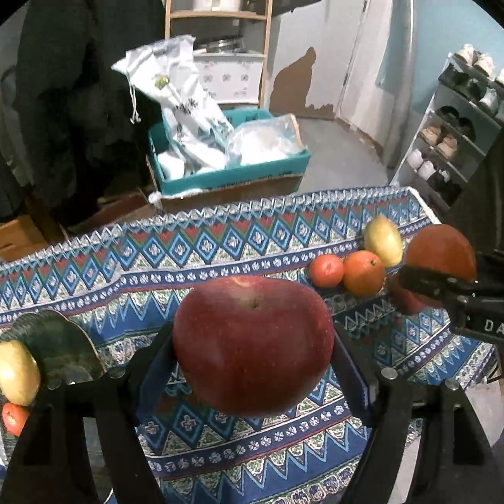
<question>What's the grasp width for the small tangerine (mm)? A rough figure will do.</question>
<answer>~46 mm.</answer>
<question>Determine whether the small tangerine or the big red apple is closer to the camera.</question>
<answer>The big red apple.</answer>
